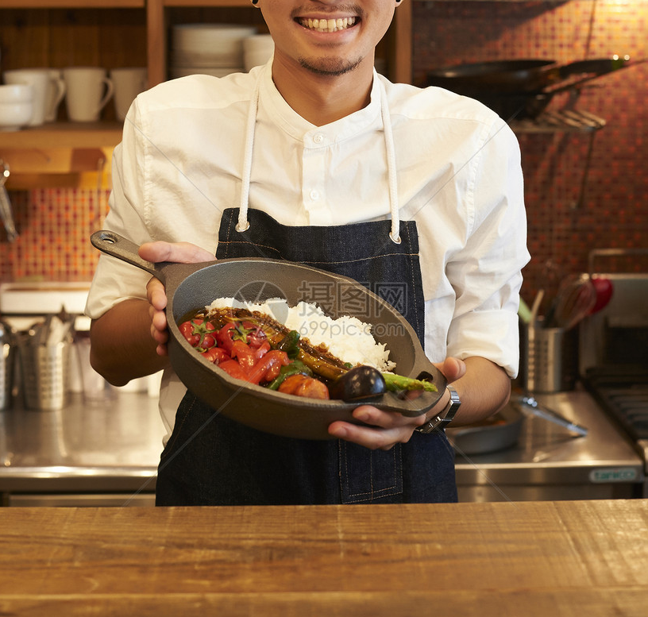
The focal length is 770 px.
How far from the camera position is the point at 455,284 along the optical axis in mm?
1339

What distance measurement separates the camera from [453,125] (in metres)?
1.32

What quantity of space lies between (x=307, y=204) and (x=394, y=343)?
0.35 meters

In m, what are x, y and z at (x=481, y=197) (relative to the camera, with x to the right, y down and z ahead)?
(0.26, -0.19, 1.29)

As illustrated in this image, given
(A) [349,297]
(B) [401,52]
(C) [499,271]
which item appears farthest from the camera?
(B) [401,52]

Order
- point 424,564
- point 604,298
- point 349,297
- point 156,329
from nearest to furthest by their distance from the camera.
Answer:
point 424,564
point 156,329
point 349,297
point 604,298

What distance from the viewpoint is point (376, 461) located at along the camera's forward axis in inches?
50.1

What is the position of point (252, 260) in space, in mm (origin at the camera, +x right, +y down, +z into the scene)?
(-102, -68, 1095)

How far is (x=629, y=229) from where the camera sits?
258 centimetres

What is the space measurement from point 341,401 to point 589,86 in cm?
167

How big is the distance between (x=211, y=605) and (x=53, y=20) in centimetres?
215

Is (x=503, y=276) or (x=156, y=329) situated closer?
(x=156, y=329)

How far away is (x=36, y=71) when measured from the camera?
6.91 ft

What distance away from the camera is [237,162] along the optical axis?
131 cm

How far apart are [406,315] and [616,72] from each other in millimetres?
1598

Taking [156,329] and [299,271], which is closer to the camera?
[156,329]

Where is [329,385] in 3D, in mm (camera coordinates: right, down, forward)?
(7, 95, 956)

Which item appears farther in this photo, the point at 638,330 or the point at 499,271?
the point at 638,330

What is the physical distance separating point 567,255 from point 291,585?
214cm

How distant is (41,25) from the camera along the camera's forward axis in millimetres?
2328

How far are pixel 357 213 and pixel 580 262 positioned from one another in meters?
1.54

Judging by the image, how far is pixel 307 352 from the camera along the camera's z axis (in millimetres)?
1016

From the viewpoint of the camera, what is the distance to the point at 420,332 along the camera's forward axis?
129cm
